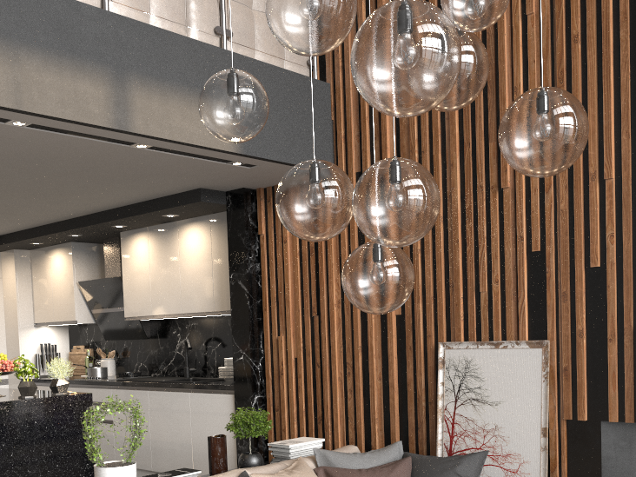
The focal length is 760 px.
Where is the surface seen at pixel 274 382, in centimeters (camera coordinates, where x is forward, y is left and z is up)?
(572, 34, -109)

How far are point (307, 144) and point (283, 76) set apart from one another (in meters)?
0.45

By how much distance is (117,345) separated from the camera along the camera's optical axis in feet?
26.1

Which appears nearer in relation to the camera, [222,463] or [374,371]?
[222,463]

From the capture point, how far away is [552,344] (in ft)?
14.0

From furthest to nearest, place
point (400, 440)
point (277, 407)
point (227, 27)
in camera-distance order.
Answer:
1. point (277, 407)
2. point (227, 27)
3. point (400, 440)

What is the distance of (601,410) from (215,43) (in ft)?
10.3

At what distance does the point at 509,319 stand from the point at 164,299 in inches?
134

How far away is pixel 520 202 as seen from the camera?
4.47 metres

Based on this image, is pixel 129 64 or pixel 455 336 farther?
pixel 455 336

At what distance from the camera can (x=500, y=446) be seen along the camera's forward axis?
435 centimetres

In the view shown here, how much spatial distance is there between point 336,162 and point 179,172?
42.6 inches

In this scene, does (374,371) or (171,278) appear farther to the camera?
(171,278)

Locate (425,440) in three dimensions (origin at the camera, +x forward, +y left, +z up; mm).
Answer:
(4776, -695, -1290)

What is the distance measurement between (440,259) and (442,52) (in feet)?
10.6

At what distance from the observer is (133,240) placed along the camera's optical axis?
23.3ft

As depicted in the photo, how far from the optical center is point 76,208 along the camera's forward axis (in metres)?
6.50

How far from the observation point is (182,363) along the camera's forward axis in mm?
7220

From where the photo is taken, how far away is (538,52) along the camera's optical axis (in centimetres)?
451

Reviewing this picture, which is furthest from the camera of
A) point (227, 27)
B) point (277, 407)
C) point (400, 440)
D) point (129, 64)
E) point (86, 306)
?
point (86, 306)

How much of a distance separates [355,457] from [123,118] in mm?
2271

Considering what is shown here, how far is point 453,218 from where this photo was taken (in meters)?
4.76

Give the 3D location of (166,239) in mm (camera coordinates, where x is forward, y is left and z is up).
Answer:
(6784, 1336, -13)
